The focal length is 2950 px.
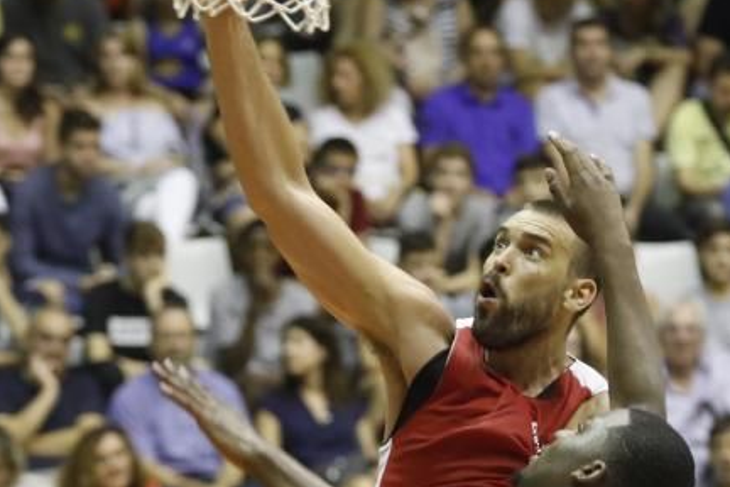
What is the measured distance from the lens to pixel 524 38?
1421cm

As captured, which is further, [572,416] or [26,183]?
[26,183]

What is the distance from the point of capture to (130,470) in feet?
36.2

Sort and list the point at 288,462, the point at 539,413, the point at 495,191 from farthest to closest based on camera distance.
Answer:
the point at 495,191 > the point at 539,413 > the point at 288,462

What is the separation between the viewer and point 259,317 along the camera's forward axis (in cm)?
1193

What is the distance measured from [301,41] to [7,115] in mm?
2076

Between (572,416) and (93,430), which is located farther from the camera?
(93,430)

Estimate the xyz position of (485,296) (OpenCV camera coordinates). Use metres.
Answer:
(0.23, 0.10, 5.60)

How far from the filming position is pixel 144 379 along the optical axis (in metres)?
11.6

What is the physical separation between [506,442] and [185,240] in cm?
712

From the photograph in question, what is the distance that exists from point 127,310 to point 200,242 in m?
0.62

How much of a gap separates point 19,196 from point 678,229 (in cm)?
299

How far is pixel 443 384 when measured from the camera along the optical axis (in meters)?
5.67

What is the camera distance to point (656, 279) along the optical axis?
12.8m

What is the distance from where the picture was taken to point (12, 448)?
10.9 metres

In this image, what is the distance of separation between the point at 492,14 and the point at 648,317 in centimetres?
895

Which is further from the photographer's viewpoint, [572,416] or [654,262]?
[654,262]

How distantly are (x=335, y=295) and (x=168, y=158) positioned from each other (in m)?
7.13

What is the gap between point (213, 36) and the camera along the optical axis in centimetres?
578

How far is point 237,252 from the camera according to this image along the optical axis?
12.1 meters

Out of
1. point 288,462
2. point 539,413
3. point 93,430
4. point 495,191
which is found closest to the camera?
point 288,462

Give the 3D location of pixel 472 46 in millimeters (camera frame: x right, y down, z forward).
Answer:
(485, -889, 13313)

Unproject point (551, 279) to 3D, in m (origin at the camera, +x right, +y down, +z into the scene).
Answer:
(0.36, 0.07, 5.61)
